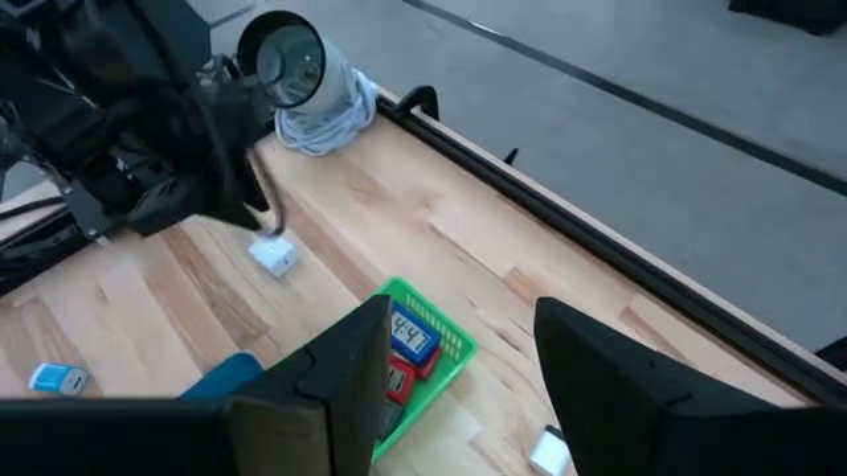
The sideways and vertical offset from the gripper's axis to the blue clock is 2.0 cm to the left and 18.4 cm down.
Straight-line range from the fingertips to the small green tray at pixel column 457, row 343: 30.9 cm.
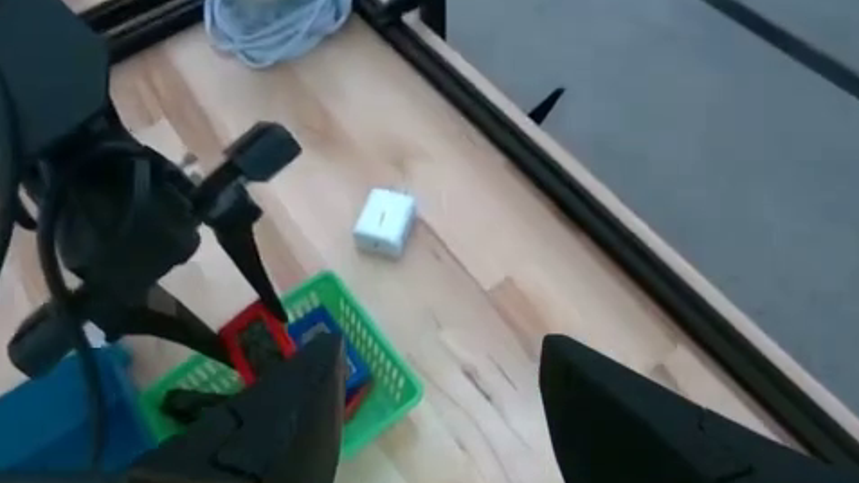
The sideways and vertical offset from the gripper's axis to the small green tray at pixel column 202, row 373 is 13.8 cm to the left and 15.5 cm down.
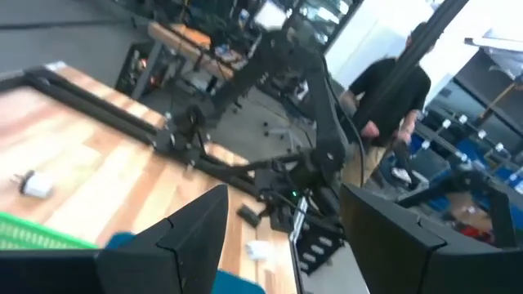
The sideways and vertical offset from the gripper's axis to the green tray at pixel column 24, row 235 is 31.4 cm to the left and 16.1 cm down.
